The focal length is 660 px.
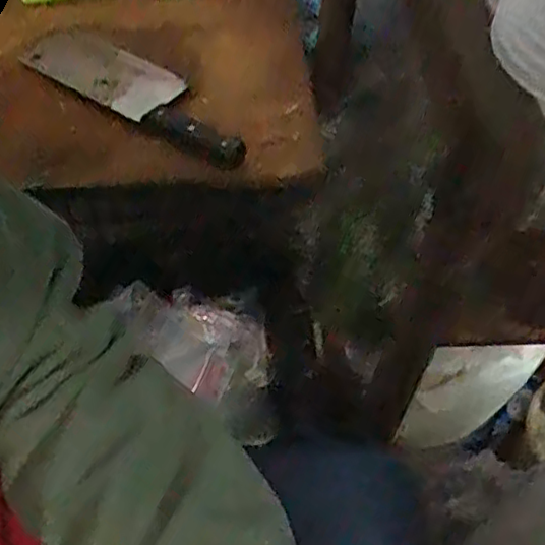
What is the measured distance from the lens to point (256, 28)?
0.734 metres

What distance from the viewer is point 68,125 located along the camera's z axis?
686 millimetres

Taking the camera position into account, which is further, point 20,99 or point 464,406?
point 464,406

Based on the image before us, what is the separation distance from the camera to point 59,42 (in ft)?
2.387

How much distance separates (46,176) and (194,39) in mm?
235

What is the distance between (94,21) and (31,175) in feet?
0.673

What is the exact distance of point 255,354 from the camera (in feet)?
2.066

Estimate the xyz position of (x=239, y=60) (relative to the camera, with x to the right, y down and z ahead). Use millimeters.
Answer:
(-37, -235, 741)

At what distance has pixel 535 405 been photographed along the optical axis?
843 millimetres

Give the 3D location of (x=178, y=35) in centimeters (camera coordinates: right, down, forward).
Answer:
(-10.9, -27.5, 77.3)

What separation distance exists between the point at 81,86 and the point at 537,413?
0.666 metres

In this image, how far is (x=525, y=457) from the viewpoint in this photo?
0.796 m

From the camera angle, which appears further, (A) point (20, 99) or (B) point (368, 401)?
(B) point (368, 401)

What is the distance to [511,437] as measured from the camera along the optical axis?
85.5 cm

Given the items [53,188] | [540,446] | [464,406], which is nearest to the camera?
[53,188]

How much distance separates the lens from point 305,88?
699 millimetres

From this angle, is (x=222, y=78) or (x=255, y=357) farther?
(x=222, y=78)

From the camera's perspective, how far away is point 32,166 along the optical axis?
2.291 ft

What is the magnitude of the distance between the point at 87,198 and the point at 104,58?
15.0 centimetres

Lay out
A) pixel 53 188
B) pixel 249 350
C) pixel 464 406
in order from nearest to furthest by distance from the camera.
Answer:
pixel 249 350, pixel 53 188, pixel 464 406

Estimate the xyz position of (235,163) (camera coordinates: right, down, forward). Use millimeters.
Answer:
(-34, -99, 600)

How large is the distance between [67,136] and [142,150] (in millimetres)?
101

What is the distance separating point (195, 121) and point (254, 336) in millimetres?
209
